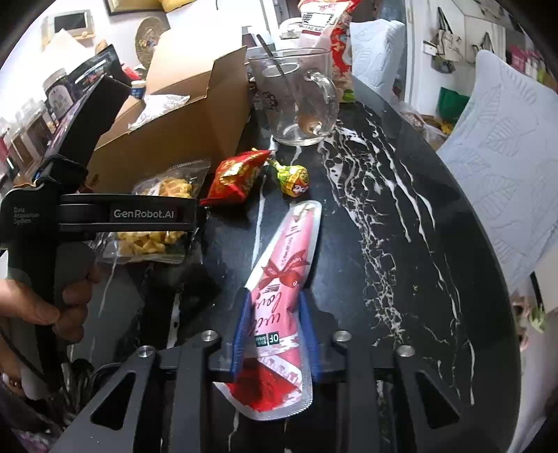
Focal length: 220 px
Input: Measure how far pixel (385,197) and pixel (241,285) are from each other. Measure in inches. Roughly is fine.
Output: Around 5 inches, point to point.
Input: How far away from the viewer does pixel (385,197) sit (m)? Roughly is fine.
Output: 0.17 metres or so.
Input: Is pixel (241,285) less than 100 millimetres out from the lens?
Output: No.
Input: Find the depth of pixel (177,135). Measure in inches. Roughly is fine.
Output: The camera is 7 inches from pixel (177,135).
